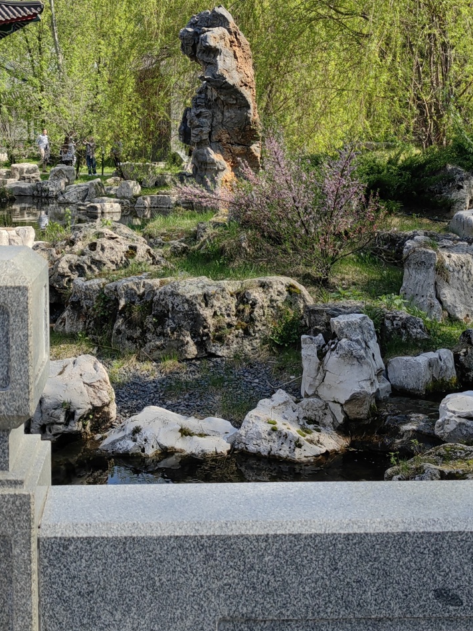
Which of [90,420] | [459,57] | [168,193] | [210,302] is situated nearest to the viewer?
[90,420]

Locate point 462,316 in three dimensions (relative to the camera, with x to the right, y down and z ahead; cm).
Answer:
(159, -1, 639)

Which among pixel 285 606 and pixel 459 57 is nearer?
pixel 285 606

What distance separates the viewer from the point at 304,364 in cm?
540

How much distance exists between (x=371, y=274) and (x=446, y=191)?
2.02 m

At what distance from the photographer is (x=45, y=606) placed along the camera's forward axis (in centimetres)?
144

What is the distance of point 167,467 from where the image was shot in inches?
184

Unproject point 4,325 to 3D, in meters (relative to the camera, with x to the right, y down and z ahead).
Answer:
(-0.35, 0.02, 1.32)

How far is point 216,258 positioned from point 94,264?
1166 millimetres

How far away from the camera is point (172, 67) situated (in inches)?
728

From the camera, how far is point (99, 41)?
838 inches

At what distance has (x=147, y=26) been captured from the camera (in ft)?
58.9

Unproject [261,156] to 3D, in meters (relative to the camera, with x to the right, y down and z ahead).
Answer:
(0.32, -2.02, 11.06)

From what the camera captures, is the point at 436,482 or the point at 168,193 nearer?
the point at 436,482

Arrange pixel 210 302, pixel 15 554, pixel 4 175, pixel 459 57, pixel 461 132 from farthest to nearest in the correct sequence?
pixel 4 175 → pixel 459 57 → pixel 461 132 → pixel 210 302 → pixel 15 554

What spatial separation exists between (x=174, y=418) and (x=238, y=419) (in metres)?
0.58

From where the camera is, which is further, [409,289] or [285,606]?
[409,289]

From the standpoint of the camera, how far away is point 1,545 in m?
1.40

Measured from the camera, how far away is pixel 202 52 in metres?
10.5

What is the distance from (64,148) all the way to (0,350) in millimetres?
21378

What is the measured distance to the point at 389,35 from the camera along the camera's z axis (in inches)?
392

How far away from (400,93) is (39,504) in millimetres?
9897

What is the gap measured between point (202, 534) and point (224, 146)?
32.1ft
